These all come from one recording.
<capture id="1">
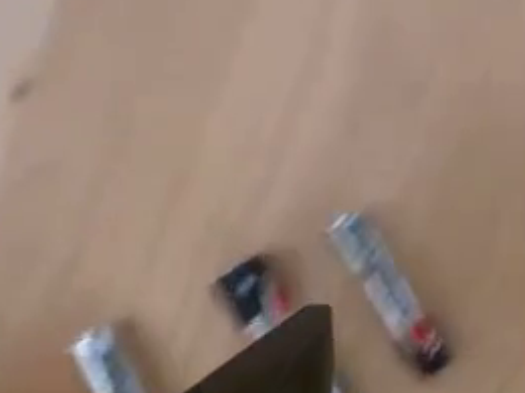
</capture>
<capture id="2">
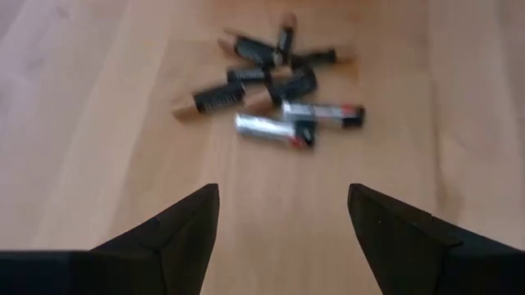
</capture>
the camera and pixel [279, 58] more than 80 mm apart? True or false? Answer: True.
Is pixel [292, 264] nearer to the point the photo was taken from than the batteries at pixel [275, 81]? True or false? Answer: True.
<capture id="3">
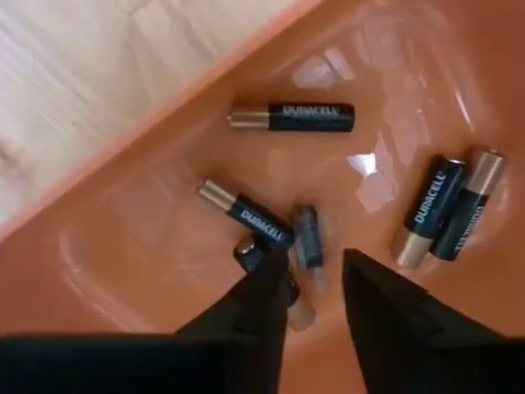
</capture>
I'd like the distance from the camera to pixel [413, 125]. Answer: Approximately 133 mm.
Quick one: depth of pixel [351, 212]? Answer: Approximately 144 mm.
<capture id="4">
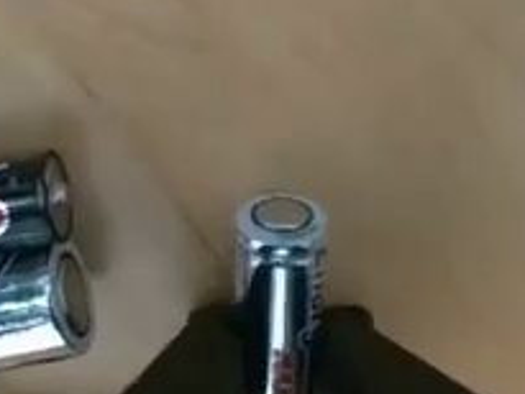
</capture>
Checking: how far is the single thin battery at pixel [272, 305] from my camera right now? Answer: Approximately 94 mm.
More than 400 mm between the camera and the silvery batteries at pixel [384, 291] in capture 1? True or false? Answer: False.
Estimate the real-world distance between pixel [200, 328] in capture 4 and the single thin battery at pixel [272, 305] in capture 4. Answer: Approximately 9 mm.
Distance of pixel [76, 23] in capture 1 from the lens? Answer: Approximately 181 mm.
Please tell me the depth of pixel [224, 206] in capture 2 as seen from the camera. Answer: Approximately 156 mm.
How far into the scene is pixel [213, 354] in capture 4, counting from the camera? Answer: Approximately 87 mm.
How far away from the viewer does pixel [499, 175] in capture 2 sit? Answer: Approximately 149 mm.
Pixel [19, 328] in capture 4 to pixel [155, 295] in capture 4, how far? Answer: Approximately 18 mm.
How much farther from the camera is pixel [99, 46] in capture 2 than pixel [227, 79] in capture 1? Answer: 33 mm.
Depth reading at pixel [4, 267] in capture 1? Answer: Approximately 191 mm.
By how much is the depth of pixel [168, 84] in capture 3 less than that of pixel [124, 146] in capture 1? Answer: 55 mm.
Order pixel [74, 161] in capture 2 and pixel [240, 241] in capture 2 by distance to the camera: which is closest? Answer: Pixel [240, 241] in capture 2.
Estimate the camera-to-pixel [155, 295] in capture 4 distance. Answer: Approximately 100 mm.
